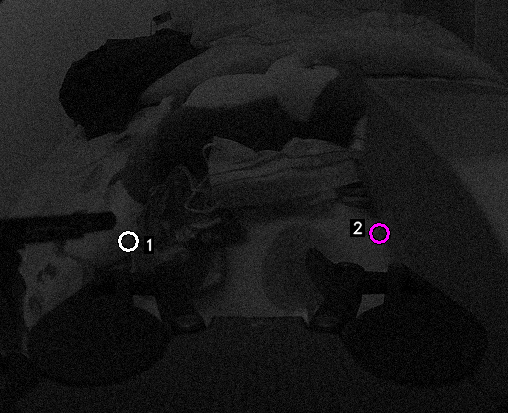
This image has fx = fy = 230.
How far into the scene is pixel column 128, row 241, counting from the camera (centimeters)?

Approx. 23.1 cm

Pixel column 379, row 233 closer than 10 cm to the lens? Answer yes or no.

No

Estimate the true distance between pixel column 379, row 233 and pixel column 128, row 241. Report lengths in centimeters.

Approx. 26.8 cm

